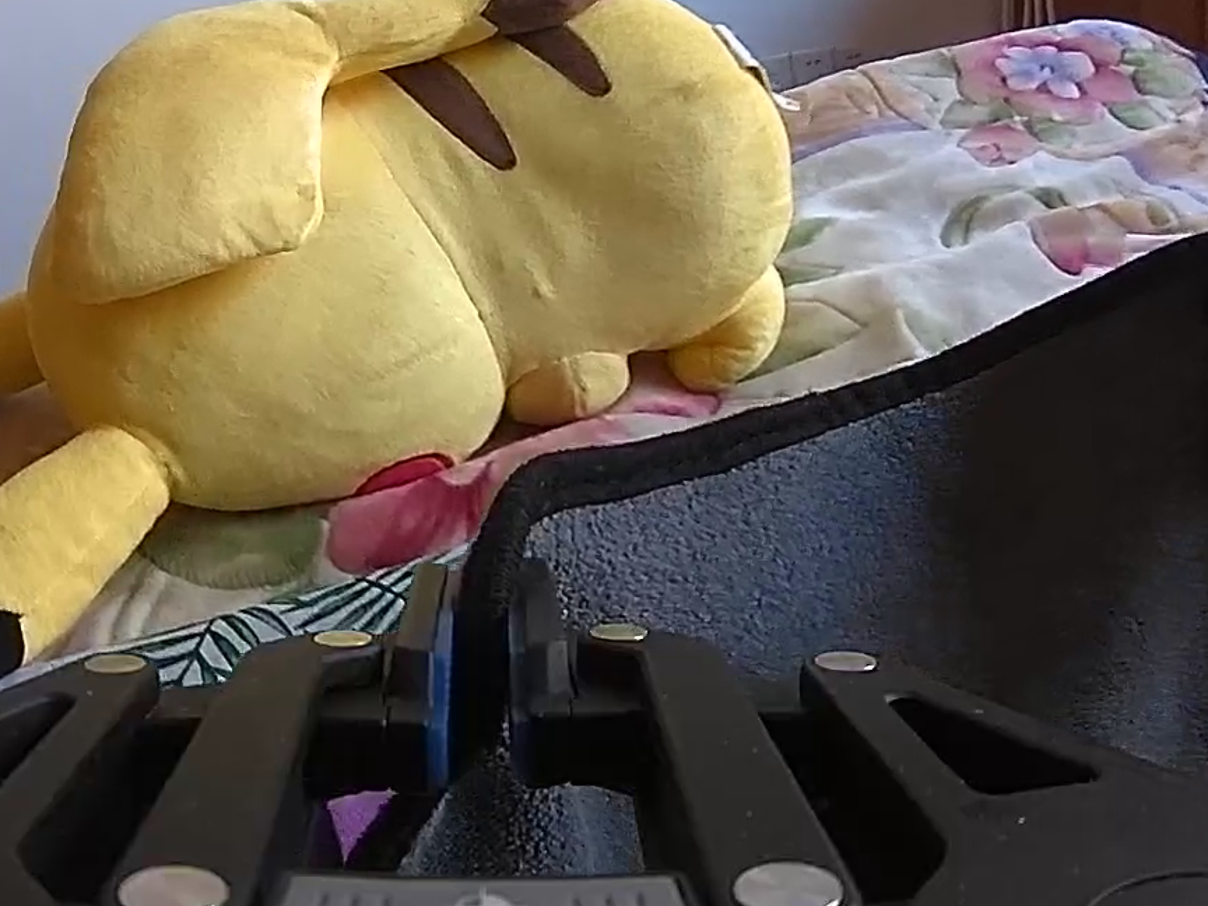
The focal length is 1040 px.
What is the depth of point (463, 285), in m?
0.48
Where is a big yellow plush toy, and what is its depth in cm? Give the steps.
Location: (424, 260)
Edge pixels: (180, 16), (357, 487)
Size in the image = √((357 - 180)² + (487 - 16)²) = 503 px
Actual size ≈ 22.8 cm
Distance = focal length × actual size / size in the image = 1040 × 22.8 / 503 = 47.1 cm
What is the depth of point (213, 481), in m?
0.44
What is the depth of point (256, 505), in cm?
45.2
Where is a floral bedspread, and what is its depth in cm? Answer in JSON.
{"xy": [1011, 162], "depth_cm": 71.9}
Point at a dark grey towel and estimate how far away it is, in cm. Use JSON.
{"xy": [1011, 540], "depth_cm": 20.0}
